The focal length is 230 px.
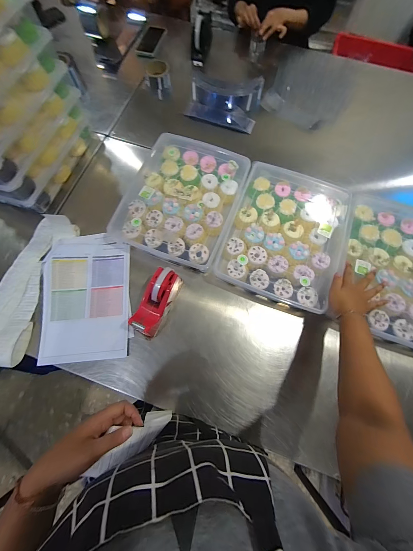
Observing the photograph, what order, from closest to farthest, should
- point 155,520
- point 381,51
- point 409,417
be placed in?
1. point 155,520
2. point 409,417
3. point 381,51

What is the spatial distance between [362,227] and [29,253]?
2.929ft

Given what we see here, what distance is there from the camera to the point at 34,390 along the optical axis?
118.5 centimetres

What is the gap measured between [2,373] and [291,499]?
1442 mm

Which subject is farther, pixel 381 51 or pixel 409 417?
pixel 381 51

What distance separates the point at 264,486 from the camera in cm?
23.1

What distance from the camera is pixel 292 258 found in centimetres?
59.9

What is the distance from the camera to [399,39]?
4.718ft

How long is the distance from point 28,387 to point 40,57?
1384 millimetres

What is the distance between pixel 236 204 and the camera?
60.4 centimetres

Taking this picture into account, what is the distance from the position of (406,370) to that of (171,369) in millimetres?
572

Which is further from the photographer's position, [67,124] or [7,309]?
[67,124]

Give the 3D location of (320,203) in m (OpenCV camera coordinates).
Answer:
(0.315, -0.201, 0.618)

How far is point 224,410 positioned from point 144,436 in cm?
23.5

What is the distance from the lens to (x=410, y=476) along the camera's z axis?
24.3 cm

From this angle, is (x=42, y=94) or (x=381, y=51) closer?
(x=42, y=94)

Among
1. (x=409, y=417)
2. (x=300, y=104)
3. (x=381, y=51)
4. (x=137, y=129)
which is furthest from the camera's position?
(x=381, y=51)

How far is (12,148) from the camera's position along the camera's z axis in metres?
0.520

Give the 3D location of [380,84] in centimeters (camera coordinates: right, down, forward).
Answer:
(63.0, -69.2, 78.7)

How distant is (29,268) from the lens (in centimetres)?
59.4

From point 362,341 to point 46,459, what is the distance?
51.4cm

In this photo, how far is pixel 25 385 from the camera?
1189 millimetres

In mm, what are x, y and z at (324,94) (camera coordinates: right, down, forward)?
(411, -631, 759)
